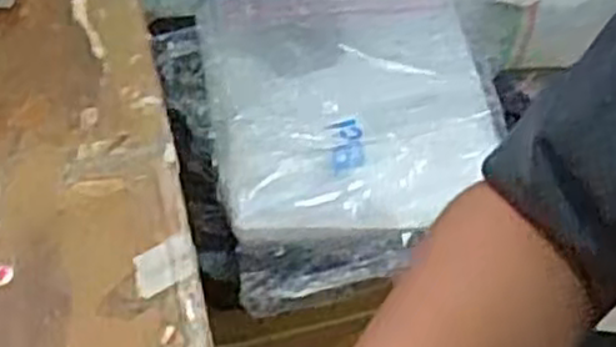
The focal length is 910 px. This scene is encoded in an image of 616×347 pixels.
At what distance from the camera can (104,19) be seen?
0.547 m

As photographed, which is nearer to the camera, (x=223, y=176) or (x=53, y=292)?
(x=53, y=292)

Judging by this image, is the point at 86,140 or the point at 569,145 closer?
the point at 569,145

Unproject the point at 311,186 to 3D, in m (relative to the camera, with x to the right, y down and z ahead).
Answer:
(0.004, 0.014, 0.956)

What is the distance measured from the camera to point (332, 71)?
107.0cm

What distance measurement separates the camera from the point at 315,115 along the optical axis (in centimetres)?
99.9

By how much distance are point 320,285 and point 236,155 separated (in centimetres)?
16.9

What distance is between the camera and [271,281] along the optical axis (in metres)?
0.893

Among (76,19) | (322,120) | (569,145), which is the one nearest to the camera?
(569,145)

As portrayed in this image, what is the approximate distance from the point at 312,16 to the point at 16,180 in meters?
0.721

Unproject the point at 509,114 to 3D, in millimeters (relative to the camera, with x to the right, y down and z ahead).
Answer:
(225, -66, 1016)

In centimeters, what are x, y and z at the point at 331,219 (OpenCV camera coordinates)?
(2.4, 4.7, 93.4)

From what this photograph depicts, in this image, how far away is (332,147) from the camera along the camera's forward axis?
0.984m

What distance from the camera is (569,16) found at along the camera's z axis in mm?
1491

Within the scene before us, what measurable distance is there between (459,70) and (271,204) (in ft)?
0.949

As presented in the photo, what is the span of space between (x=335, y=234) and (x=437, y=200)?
0.390 feet

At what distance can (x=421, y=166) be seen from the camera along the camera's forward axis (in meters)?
0.980

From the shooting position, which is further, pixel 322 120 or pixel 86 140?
pixel 322 120

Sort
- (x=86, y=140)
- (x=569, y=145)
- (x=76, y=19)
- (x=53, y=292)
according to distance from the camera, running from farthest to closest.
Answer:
(x=76, y=19), (x=86, y=140), (x=53, y=292), (x=569, y=145)

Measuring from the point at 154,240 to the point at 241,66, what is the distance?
0.615 meters

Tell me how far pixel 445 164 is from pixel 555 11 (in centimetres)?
60.7

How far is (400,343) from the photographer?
0.319 meters

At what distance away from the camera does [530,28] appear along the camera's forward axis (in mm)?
1476
